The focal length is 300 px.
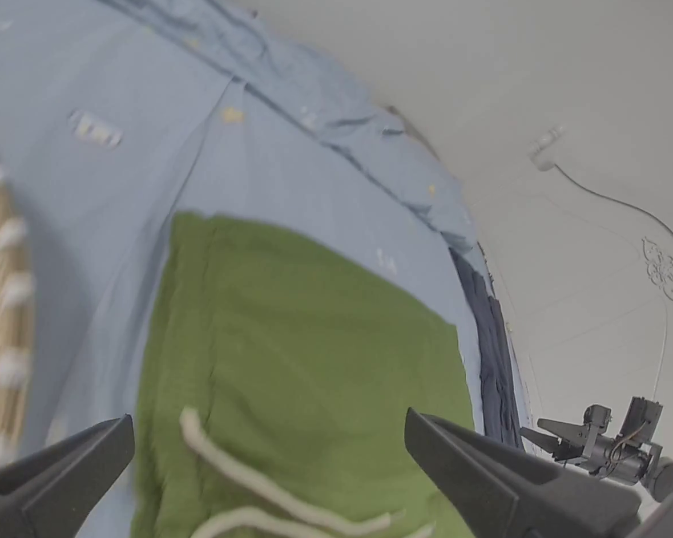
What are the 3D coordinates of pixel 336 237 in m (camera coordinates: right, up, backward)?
(0.001, 0.041, -0.380)

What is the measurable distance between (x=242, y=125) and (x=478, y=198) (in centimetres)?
120.4

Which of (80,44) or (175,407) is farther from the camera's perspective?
(80,44)

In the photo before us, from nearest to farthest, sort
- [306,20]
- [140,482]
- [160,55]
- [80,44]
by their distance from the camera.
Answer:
[140,482] < [80,44] < [160,55] < [306,20]

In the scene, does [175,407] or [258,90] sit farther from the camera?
[258,90]

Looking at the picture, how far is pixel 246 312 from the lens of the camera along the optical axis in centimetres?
20.0

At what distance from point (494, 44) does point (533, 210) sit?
90.6cm

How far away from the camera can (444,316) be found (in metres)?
0.540

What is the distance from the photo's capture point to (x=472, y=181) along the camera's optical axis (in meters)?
1.341

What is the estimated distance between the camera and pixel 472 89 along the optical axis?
1.439 m

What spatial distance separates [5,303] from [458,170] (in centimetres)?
171.0

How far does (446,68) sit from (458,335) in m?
1.423

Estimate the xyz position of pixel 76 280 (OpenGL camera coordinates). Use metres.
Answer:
(-0.152, -0.007, -0.132)

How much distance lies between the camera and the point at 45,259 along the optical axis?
12.1cm

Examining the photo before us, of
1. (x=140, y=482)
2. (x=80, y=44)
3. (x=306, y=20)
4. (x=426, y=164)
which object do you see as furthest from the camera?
(x=306, y=20)

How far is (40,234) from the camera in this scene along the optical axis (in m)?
0.123

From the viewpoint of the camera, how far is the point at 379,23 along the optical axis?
1.154 meters

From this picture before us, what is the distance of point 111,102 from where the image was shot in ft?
0.676

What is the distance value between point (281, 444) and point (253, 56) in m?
0.539

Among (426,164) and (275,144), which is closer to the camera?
(275,144)

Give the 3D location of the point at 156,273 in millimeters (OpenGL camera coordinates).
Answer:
(-122, -3, -178)

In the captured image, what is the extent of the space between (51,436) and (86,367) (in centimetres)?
4.2

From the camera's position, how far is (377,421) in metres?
0.254
